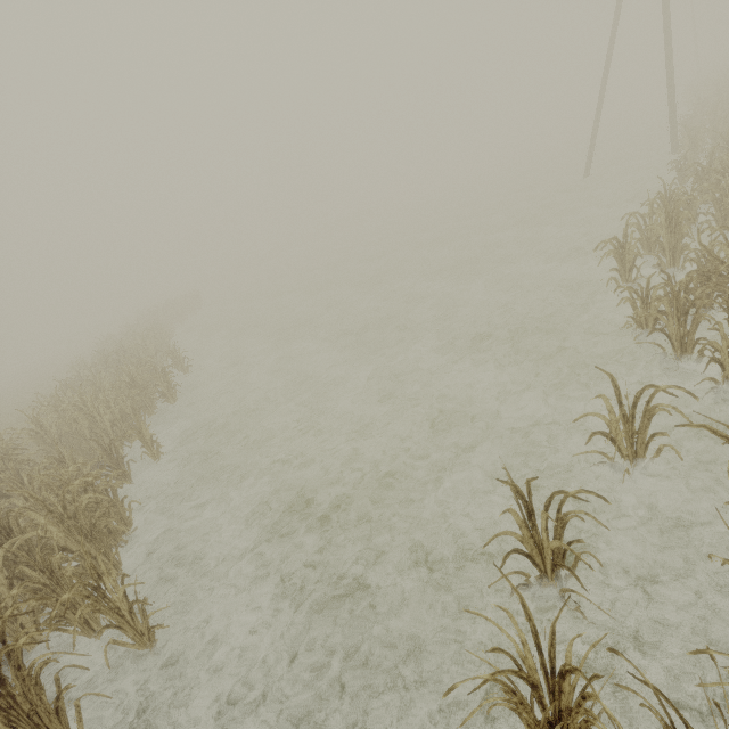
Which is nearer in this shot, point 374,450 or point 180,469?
point 374,450

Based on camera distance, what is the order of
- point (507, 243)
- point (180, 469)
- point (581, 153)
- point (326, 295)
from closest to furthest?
1. point (180, 469)
2. point (507, 243)
3. point (326, 295)
4. point (581, 153)

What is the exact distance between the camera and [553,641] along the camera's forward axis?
1.96m

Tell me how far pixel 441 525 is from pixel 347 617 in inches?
62.2

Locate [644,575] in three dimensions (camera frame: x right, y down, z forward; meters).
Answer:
(2.69, 2.03, 3.50)

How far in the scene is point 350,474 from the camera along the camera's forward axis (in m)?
6.43

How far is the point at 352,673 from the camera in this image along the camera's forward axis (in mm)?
3598

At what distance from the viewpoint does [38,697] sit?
10.2 feet

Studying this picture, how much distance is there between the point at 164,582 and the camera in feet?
17.7

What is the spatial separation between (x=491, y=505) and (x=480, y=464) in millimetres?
785

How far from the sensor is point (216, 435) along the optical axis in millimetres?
9430

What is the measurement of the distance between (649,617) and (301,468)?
5340mm

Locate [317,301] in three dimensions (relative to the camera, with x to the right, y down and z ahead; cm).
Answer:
(-266, -355, 2048)

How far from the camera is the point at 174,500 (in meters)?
7.27

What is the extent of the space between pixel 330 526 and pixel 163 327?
69.9 feet

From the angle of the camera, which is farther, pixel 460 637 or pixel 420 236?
pixel 420 236

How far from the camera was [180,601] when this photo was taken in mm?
4992

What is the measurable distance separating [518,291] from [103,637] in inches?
459

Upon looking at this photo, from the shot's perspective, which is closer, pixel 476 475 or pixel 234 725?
pixel 234 725

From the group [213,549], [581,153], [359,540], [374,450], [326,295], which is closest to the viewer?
[359,540]

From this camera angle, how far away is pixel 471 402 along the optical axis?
6.96 metres
